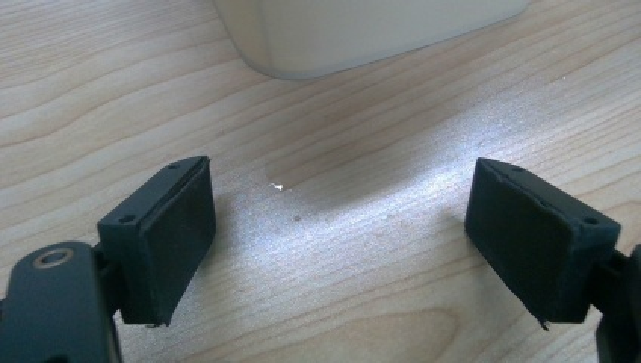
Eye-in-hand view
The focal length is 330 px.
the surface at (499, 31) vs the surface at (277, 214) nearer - the surface at (277, 214)
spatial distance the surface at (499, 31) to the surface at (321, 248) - 4.7 inches
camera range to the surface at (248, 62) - 5.1 inches
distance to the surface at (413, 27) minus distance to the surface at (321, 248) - 1.2 inches
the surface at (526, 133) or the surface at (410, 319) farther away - the surface at (526, 133)
